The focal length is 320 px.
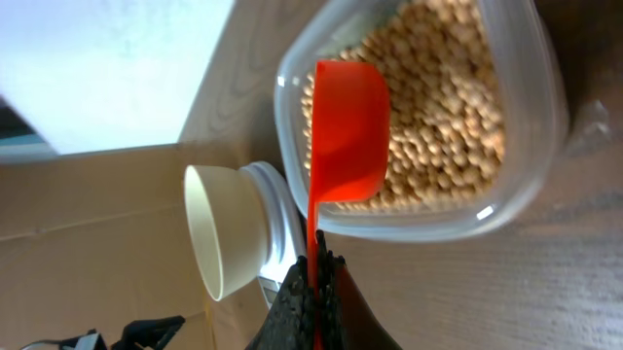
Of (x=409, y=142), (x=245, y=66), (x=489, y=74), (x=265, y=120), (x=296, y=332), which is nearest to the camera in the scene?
(x=296, y=332)

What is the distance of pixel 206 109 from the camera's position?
2.270ft

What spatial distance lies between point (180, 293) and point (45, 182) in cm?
53.4

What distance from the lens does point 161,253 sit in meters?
1.050

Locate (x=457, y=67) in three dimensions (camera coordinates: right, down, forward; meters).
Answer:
(0.062, -0.045, 0.132)

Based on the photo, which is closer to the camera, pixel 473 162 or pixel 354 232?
pixel 473 162

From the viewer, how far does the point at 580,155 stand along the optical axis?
138mm

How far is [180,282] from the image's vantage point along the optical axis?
1064 millimetres

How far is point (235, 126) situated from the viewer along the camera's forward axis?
0.536 m

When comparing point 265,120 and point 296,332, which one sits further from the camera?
point 265,120

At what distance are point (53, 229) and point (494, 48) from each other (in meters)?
1.185

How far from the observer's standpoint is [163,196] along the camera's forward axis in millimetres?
1083

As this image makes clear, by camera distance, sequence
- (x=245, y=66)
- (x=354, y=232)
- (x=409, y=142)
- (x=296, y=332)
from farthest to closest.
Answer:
(x=245, y=66) → (x=354, y=232) → (x=409, y=142) → (x=296, y=332)

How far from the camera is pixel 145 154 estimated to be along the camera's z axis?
42.44 inches

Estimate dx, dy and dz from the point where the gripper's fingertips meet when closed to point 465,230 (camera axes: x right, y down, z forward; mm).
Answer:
(59, -13, 22)

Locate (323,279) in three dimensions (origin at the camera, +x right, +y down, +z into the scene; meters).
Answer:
(0.004, 0.028, 0.082)

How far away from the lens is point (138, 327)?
0.479m

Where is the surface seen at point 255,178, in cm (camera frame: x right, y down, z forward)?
(-6.4, 0.6, 38.3)

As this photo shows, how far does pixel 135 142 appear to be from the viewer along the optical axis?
1025 mm

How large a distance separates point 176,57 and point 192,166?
0.309 metres

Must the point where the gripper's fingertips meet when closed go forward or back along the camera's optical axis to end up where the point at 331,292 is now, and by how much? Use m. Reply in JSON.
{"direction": "back", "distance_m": 0.022}

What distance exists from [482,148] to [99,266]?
1.141 meters

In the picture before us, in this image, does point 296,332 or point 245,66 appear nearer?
point 296,332

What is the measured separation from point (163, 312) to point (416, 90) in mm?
1137

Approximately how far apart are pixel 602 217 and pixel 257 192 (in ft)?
0.982

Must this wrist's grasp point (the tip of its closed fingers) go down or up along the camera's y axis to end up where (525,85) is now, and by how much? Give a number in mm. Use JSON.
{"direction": "up", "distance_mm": 61}

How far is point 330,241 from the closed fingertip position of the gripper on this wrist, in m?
0.238
